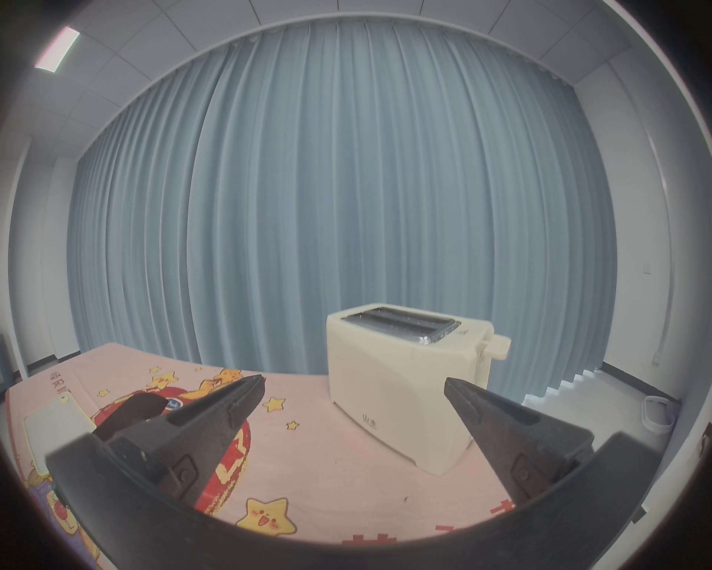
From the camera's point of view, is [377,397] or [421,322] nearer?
[377,397]

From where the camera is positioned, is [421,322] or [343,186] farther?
[343,186]

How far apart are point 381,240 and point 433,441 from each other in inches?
29.89

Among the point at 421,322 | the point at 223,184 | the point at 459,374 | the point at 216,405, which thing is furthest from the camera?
the point at 223,184

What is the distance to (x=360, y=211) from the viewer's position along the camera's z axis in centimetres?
83.1

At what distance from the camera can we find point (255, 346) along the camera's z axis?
3.092 feet

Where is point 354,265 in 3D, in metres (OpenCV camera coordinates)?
(-0.010, -0.087, 0.859)

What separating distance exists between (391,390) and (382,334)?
0.06 m

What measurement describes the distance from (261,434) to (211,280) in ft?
3.10

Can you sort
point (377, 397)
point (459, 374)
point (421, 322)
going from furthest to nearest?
point (421, 322), point (377, 397), point (459, 374)

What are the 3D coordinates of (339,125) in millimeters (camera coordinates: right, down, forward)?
(-82, -770, 762)

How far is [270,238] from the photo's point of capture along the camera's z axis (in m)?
0.84

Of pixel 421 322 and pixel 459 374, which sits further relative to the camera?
pixel 421 322

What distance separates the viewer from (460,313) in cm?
87.4

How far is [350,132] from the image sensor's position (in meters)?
0.77

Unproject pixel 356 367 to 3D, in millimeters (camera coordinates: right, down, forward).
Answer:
(0, 104, 233)

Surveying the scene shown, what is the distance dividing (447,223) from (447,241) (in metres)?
0.08

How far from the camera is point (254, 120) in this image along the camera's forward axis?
2.522 feet

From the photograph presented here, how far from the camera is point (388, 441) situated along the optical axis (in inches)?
7.90

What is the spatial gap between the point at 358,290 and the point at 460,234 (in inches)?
21.59

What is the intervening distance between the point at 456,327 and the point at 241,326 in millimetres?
1020

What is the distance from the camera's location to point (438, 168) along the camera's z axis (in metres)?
0.79

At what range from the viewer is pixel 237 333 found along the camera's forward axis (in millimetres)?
901
